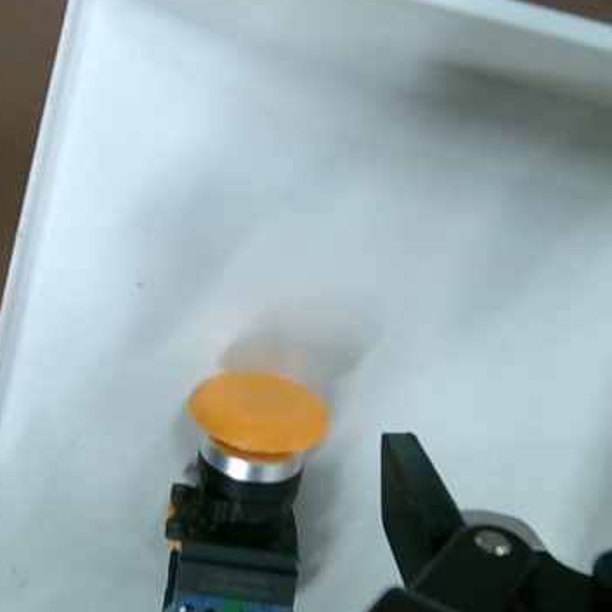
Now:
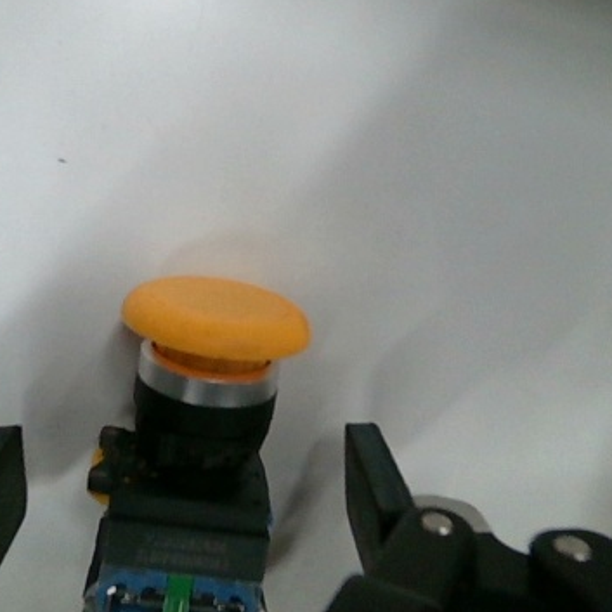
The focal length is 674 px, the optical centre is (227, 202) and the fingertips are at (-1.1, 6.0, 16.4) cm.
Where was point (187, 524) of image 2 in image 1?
[238, 564]
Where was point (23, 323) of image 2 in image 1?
[112, 405]
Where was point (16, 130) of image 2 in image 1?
[105, 264]
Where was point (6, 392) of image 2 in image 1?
[98, 459]
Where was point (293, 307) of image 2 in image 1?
[313, 400]
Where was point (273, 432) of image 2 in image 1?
[301, 489]
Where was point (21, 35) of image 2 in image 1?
[109, 193]
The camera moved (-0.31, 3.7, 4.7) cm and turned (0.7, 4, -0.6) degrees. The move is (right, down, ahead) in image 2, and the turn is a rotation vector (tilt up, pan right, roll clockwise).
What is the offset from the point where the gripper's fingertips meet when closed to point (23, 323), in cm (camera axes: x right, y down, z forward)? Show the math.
In image 1: (112, 405)
Lens distortion: small
Without the rotation = (112, 405) rotated by (-0.7, -4, 0.6) degrees = (60, 416)
Parallax in y = 416 - 323 = 93 px
Pixels from centre = 416 - 202 = 214 px
Depth = (focal length · move down - pixels from centre · move ahead) / parallax = (674 · 3.7 - 214 · 4.7) / 93 = (2493.8 - 1005.8) / 93 = 1488 / 93 = 16.0 cm
Right of the camera = (x - centre x) · depth / focal length = (23 - 227) · 16.0 / 674 = -4.8 cm
Down from the camera = (y - centre y) · depth / focal length = (323 - 202) · 16.0 / 674 = 2.9 cm
Offset = (right, down, depth) - fingertips = (-4.8, 2.9, 16.0) - (-1.1, 6.0, 16.4) = (-3.7, -3.1, -0.4) cm
Would the fingertips close on that exact spot? no
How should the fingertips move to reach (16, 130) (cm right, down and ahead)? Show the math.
In image 1: (105, 264)
Lens distortion: small
Without the rotation = (105, 264) rotated by (-0.7, -4, 0.6) degrees = (55, 272)
Parallax in y = 272 - 130 = 142 px
Pixels from centre = 272 - 202 = 70 px
Depth = (focal length · move down - pixels from centre · move ahead) / parallax = (674 · 3.7 - 70 · 4.7) / 142 = (2493.8 - 329) / 142 = 2164.8 / 142 = 15.2 cm
Right of the camera = (x - centre x) · depth / focal length = (16 - 227) · 15.2 / 674 = -4.8 cm
Down from the camera = (y - centre y) · depth / focal length = (130 - 202) · 15.2 / 674 = -1.6 cm
Offset = (right, down, depth) - fingertips = (-4.8, -1.6, 15.2) - (-1.1, 6.0, 16.4) = (-3.7, -7.6, -1.2) cm
Would the fingertips close on that exact spot? no
